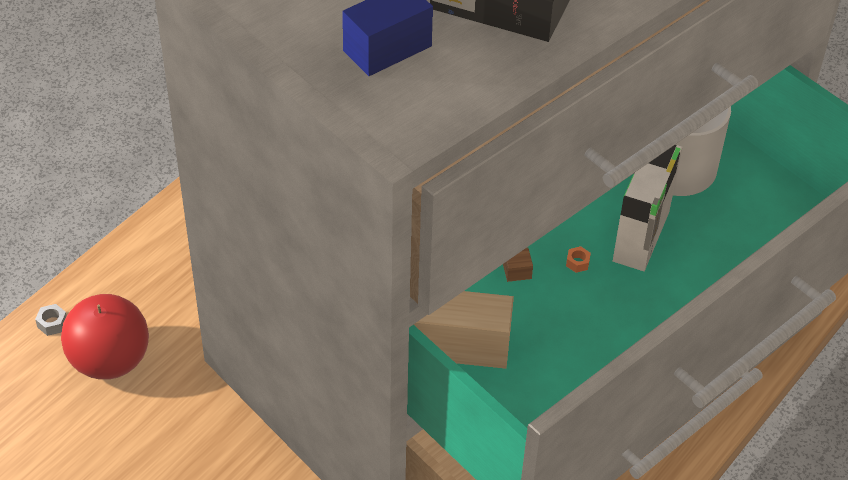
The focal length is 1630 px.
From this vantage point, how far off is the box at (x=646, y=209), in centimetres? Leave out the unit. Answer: 136
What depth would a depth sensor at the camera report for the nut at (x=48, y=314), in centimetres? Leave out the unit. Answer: 158
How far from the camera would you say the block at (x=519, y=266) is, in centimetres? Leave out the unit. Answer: 139
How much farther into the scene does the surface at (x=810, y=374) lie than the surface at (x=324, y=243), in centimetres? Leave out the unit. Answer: 113
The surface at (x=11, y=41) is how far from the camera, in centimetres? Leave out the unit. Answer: 274
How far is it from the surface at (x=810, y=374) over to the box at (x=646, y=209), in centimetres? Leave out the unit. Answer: 106
